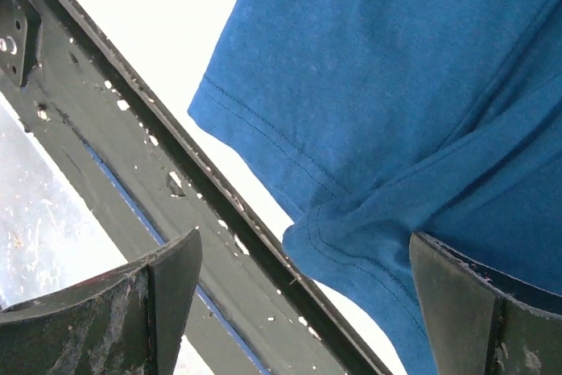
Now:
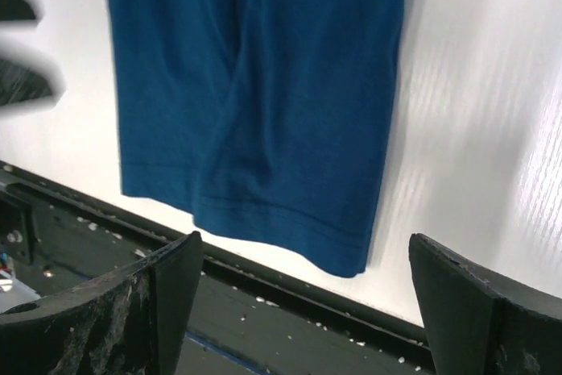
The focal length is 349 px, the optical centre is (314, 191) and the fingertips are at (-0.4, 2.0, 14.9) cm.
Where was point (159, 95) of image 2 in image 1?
[318, 29]
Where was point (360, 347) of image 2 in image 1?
out of view
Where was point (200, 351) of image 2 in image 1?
[206, 315]
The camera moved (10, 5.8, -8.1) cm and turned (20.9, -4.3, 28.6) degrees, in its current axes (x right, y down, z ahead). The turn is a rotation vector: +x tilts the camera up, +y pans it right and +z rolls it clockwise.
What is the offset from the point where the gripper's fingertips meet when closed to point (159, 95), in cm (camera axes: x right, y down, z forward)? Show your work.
Same point in image 1: (318, 29)
Lens distortion: small
Without the rotation = (318, 29) rotated by (-20.9, 4.3, -28.6) degrees = (301, 172)
Disparity in x = 301 - 159 = 142 px
Pixels from centre = 301 - 314 = -13 px
Depth = (focal length × move right - pixels from centre × move ahead) / disparity = (349 × 10 - (-13) × (-8.1)) / 142 = (3490 - 105.3) / 142 = 3384.7 / 142 = 23.8 cm
Right of the camera = (x - centre x) × depth / focal length = (159 - 314) × 23.8 / 349 = -10.6 cm
Down from the camera = (y - centre y) × depth / focal length = (95 - 191) × 23.8 / 349 = -6.5 cm
From the fingertips = (right, down, depth) - fingertips = (-10.6, -6.5, 23.8) - (-0.4, 2.0, 14.9) = (-10.2, -8.5, 8.9) cm
Between the fingers? no
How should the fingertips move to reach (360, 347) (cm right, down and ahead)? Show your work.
Same point in image 1: out of view, so can't triangulate
Depth by eye ≈ 21.7 cm
Right of the camera = (x - centre x) × depth / focal length = (360 - 314) × 21.7 / 349 = 2.9 cm
Down from the camera = (y - centre y) × depth / focal length = (347 - 191) × 21.7 / 349 = 9.7 cm
From the fingertips = (right, down, depth) - fingertips = (2.9, 9.7, 21.7) - (-0.4, 2.0, 14.9) = (3.3, 7.7, 6.8) cm
Between the fingers? no
